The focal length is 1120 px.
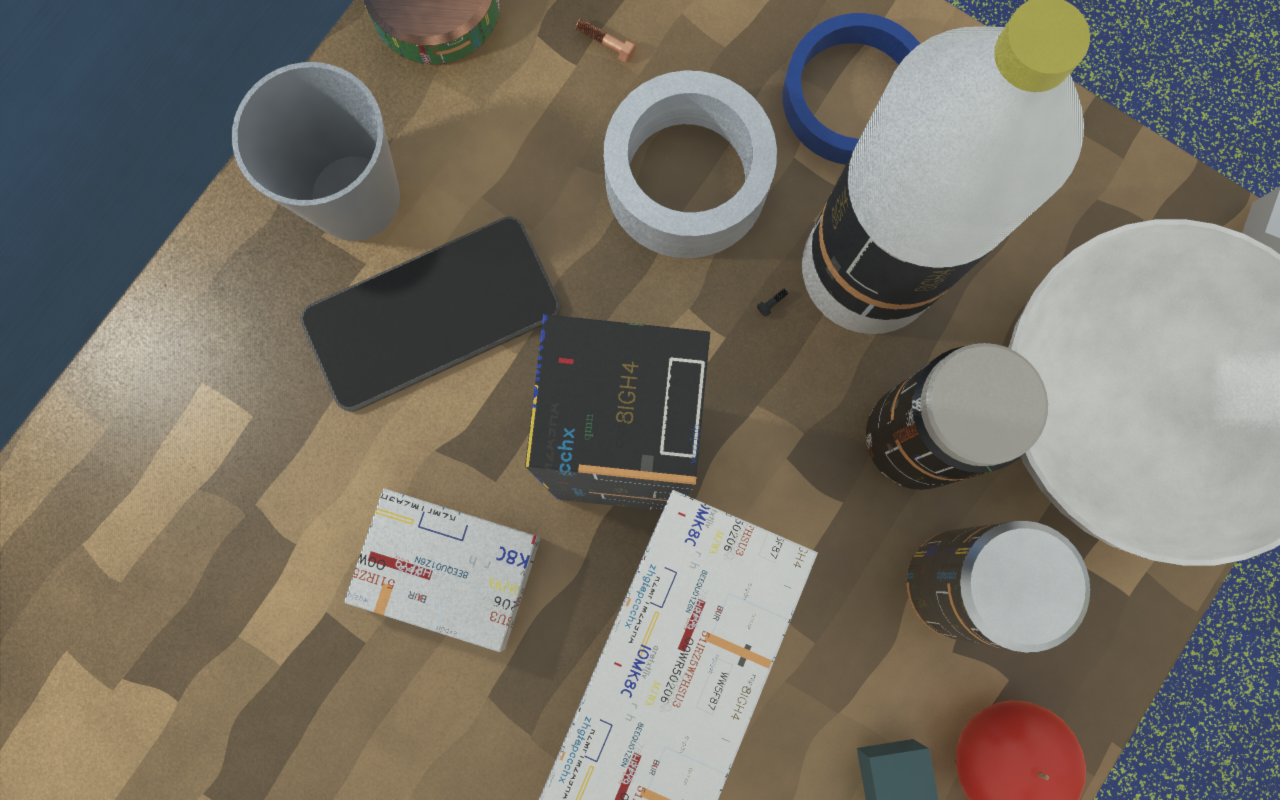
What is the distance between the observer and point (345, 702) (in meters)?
0.673

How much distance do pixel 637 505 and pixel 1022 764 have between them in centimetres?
25.5

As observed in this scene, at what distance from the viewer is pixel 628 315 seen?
71.1 centimetres

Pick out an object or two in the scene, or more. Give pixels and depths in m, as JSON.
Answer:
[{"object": "bottle", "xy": [949, 165], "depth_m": 0.465}, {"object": "box", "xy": [617, 411], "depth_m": 0.486}]

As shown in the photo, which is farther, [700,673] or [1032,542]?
[1032,542]

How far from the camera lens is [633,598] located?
0.410 metres

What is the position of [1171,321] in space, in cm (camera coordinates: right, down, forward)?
(33.2, -4.9, 70.0)

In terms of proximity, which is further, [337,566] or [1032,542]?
[337,566]

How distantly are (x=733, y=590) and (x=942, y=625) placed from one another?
0.270 metres

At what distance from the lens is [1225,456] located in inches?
26.99

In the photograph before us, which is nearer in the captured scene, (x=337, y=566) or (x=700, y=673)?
(x=700, y=673)

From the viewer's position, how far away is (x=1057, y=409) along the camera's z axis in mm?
698

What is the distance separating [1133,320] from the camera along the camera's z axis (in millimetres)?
704

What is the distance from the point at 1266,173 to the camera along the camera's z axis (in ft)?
5.506

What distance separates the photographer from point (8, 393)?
0.945 metres

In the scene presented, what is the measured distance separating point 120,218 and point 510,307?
43.3 cm

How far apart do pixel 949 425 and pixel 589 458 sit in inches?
7.53

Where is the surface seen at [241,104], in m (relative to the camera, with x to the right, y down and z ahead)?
(-0.220, -0.163, 0.619)
